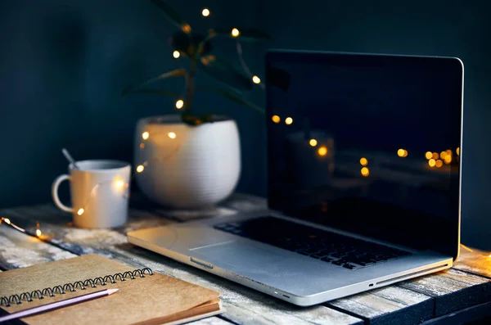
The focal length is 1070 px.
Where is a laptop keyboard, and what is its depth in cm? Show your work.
Position in the image: (313, 242)
Edge pixels: (214, 226), (409, 254)
Size in the image = sqrt((409 - 214)^2 + (254 - 226)^2) = 197 px
Actual size: about 25.2 cm
Depth = focal length * actual size / size in the image = 1070 * 25.2 / 197 = 136.9 cm
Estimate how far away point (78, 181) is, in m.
1.518
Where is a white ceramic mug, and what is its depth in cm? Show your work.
Position in the image: (96, 193)
Edge pixels: (52, 196), (128, 190)
Size in the image = sqrt((128 - 52)^2 + (196 - 190)^2) = 76 px
Actual size: about 10.8 cm
Depth = focal length * actual size / size in the image = 1070 * 10.8 / 76 = 152.1 cm
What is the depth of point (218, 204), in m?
1.669
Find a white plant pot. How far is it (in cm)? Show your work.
Position in the image: (186, 160)
Edge pixels: (134, 156), (240, 165)
Size in the image = sqrt((240 - 134)^2 + (165 - 156)^2) = 106 px
Actual size: about 15.8 cm
Depth = focal length * actual size / size in the image = 1070 * 15.8 / 106 = 159.5 cm
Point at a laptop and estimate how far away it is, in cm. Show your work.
Position in the image: (341, 180)
Edge pixels: (228, 278), (461, 77)
Size in the image = sqrt((461 - 228)^2 + (278 - 77)^2) = 308 px
Actual size: about 39.4 cm
Depth = focal length * actual size / size in the image = 1070 * 39.4 / 308 = 136.9 cm
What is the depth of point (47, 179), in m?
1.684
